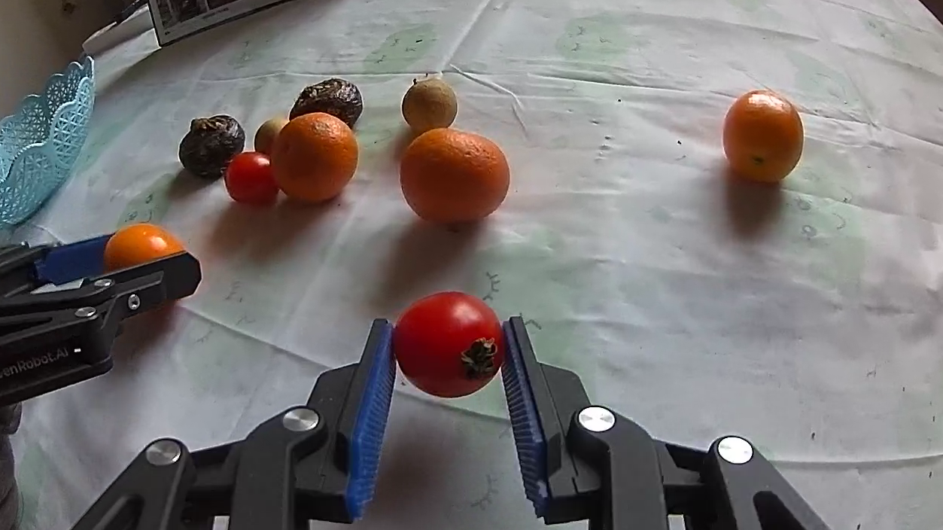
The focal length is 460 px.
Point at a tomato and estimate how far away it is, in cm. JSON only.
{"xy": [448, 342], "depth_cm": 10.5}
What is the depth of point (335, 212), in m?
0.197
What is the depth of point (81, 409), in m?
0.145
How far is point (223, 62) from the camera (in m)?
0.353
